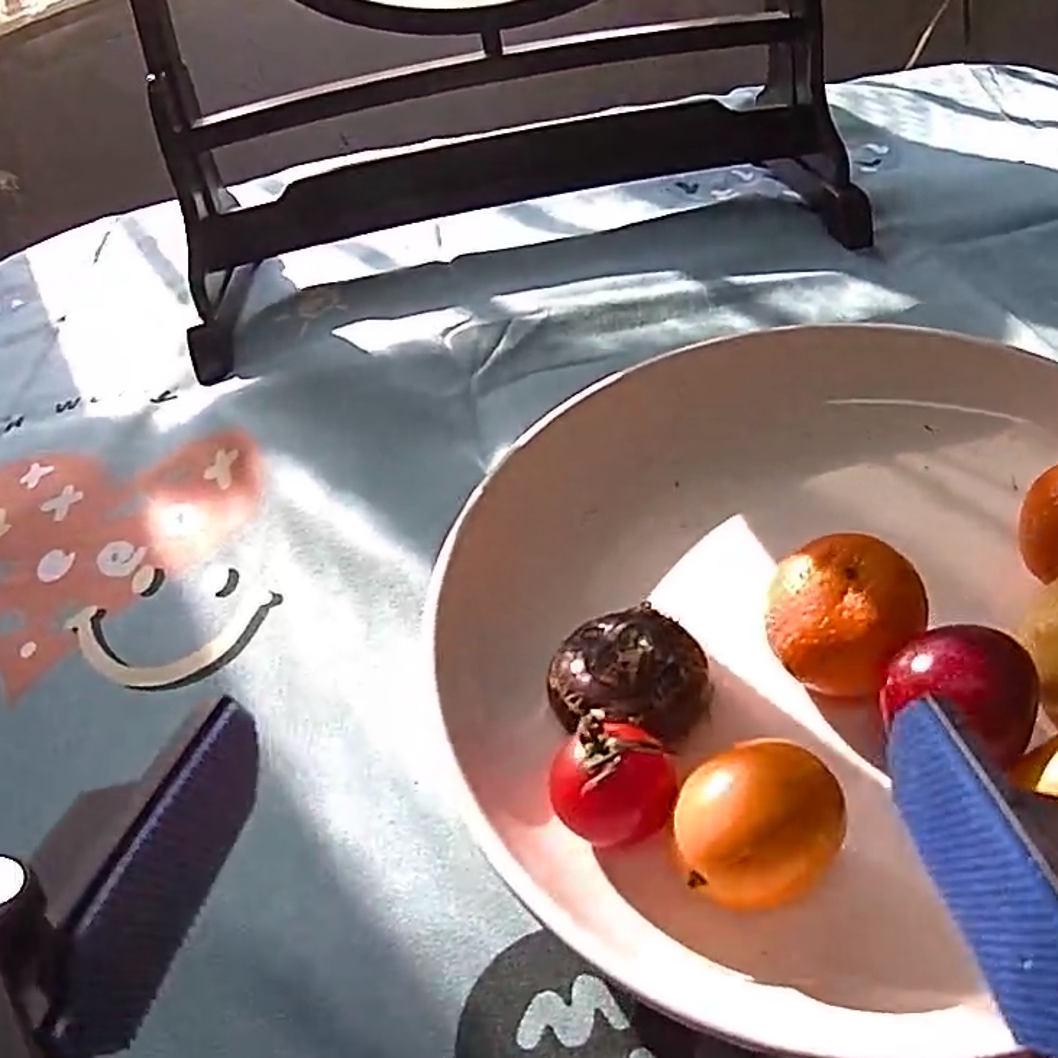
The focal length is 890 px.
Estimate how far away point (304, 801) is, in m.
0.228
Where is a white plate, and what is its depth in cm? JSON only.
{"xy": [670, 484], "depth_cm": 29.9}
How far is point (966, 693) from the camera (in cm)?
18.6
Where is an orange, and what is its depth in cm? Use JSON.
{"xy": [847, 601], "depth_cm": 21.5}
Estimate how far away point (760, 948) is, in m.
0.174
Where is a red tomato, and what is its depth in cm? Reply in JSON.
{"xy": [614, 783], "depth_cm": 18.9}
